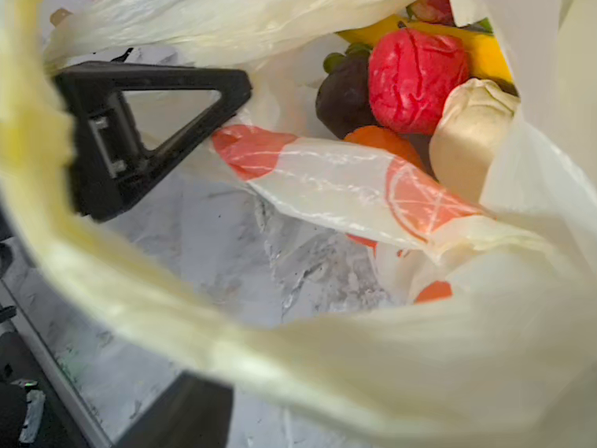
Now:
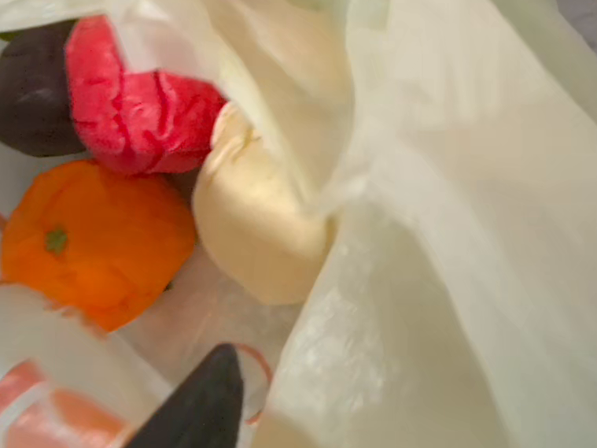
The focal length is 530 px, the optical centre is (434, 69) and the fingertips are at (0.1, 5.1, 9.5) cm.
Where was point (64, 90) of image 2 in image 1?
[365, 84]
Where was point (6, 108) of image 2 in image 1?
[332, 102]
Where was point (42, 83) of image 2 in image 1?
[353, 85]
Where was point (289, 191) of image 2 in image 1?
[487, 127]
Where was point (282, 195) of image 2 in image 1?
[482, 132]
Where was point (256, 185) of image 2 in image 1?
[468, 127]
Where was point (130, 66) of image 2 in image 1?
[406, 50]
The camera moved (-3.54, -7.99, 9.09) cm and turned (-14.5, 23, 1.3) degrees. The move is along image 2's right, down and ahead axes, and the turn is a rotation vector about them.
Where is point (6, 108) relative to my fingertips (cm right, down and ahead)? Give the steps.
In image 1: (332, 102)
Lens distortion: small
Without the rotation = (332, 102) rotated by (14.5, -23, -1.3) degrees = (72, -36)
Parallax in y = -36 − 108 = -144 px
Pixels from centre = -36 − 69 = -105 px
Depth = (focal length × move down − pixels from centre × move ahead) ÷ parallax = (530 × (-7.99) − (-105) × 9.09) ÷ (-144) = (-4234.7 − (-954.45)) ÷ (-144) = -3280.25 ÷ (-144) = 22.8 cm
Right of the camera = (x − centre x) × depth ÷ focal length = (6 − 434) × 22.8 ÷ 530 = -18.4 cm
Down from the camera = (y − centre y) × depth ÷ focal length = (108 − 69) × 22.8 ÷ 530 = 1.7 cm
From the fingertips = (right, down, depth) − fingertips = (-18.4, 1.7, 22.8) − (0.1, 5.1, 9.5) = (-18.5, -3.4, 13.3) cm
Between the fingers? no
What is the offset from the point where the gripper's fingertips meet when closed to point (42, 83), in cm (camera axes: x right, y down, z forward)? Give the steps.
In image 1: (353, 85)
Lens distortion: small
Without the rotation = (353, 85) rotated by (14.5, -23, -1.3) degrees = (98, -57)
Parallax in y = -57 − 83 = -140 px
Pixels from centre = -57 − 69 = -126 px
Depth = (focal length × move down − pixels from centre × move ahead) ÷ parallax = (530 × (-7.99) − (-126) × 9.09) ÷ (-140) = (-4234.7 − (-1145.34)) ÷ (-140) = -3089.36 ÷ (-140) = 22.1 cm
Right of the camera = (x − centre x) × depth ÷ focal length = (42 − 434) × 22.1 ÷ 530 = -16.3 cm
Down from the camera = (y − centre y) × depth ÷ focal length = (83 − 69) × 22.1 ÷ 530 = 0.6 cm
From the fingertips = (right, down, depth) − fingertips = (-16.3, 0.6, 22.1) − (0.1, 5.1, 9.5) = (-16.4, -4.5, 12.6) cm
Between the fingers? no
